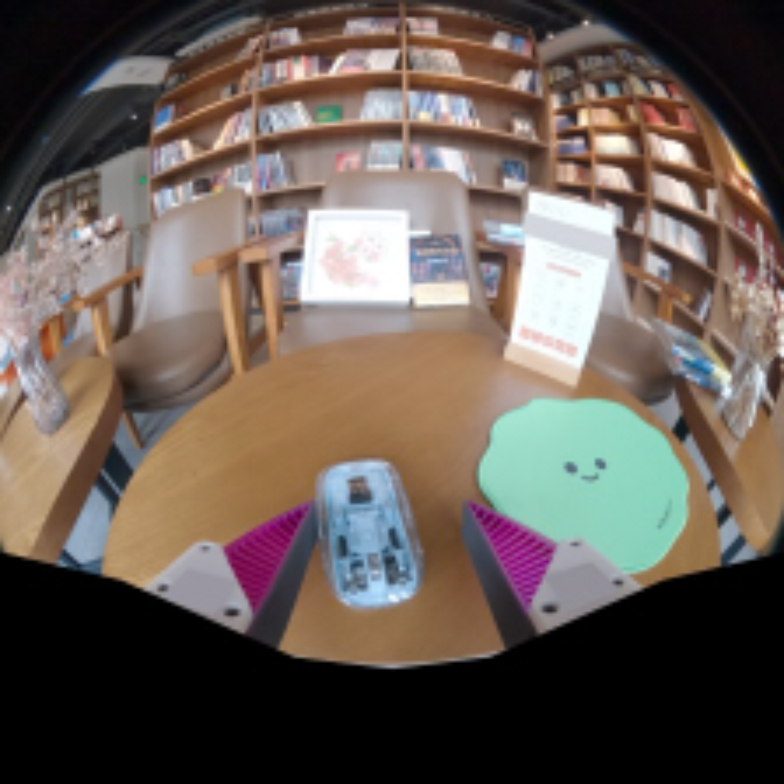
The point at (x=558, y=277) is 123 millimeters above the work surface.
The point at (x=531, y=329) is 47 millimeters above the work surface.
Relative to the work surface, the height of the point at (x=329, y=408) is 0 millimeters.
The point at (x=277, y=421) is 0 millimeters above the work surface.
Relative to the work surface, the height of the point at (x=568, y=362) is 21 millimeters.
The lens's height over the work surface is 193 millimeters.
